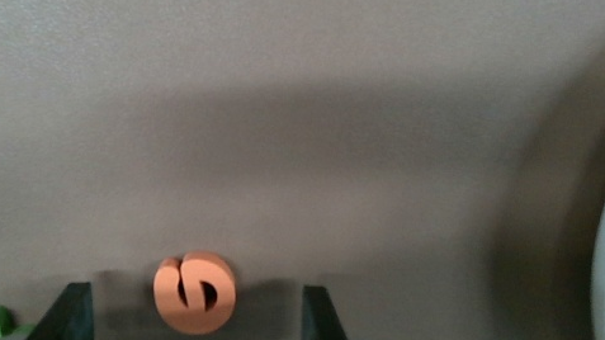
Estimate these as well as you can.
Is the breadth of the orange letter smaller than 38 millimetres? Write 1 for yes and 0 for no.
1

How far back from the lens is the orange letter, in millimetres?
156 millimetres

